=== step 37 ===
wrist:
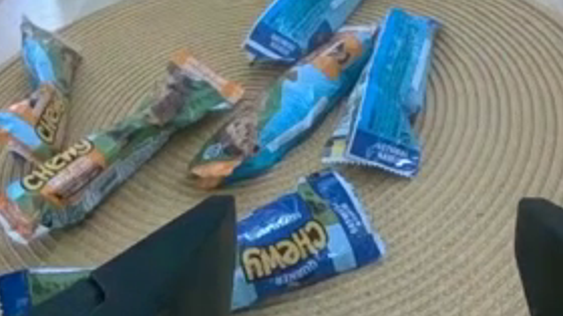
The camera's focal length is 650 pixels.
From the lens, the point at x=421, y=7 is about 39.5 cm away.
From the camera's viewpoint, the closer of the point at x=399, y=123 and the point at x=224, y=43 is the point at x=399, y=123.
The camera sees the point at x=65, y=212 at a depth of 28.9 cm.
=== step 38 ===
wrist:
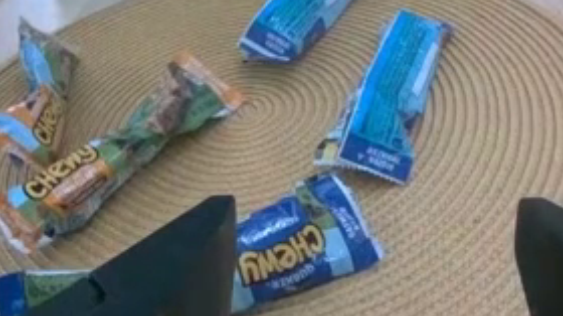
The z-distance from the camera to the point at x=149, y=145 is 30.9 cm.
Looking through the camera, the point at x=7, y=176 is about 33.6 cm away.
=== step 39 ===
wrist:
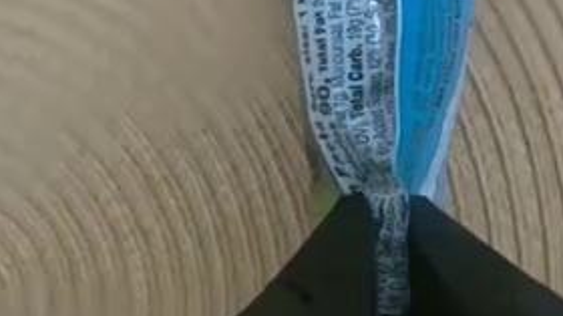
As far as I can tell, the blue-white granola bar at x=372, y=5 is 10.2 cm from the camera.
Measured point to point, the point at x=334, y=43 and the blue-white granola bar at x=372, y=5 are 0.9 cm apart.
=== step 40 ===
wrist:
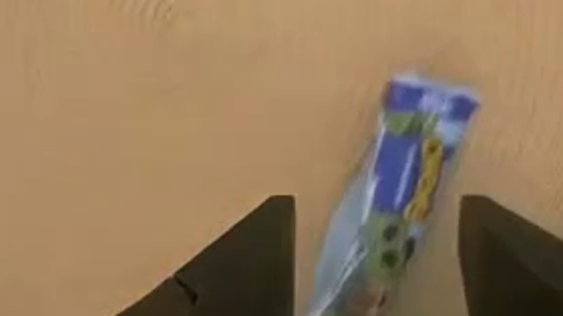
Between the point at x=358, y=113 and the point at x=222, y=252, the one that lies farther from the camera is the point at x=358, y=113.
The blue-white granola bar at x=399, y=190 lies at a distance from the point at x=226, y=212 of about 8.4 cm.
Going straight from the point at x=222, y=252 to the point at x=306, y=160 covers 18.8 cm.
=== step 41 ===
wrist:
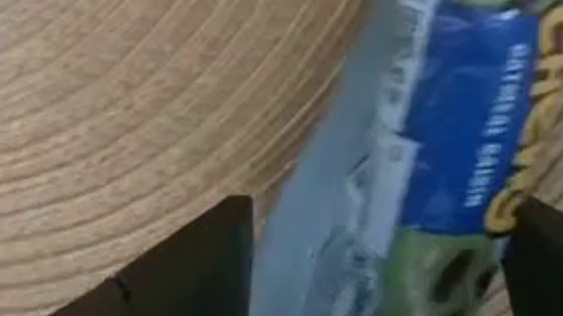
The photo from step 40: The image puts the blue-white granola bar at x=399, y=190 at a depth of 24.0 cm.
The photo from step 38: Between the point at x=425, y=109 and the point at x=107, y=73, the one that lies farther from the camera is the point at x=107, y=73.
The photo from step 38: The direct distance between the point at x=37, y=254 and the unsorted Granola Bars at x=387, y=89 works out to 17.0 cm.
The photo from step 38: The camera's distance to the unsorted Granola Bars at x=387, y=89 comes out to 30.4 cm.
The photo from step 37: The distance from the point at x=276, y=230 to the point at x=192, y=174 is 6.8 cm.
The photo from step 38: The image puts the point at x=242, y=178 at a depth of 29.3 cm.
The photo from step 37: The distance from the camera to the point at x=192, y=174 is 29.2 cm.
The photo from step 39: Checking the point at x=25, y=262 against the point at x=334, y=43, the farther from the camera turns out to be the point at x=25, y=262.
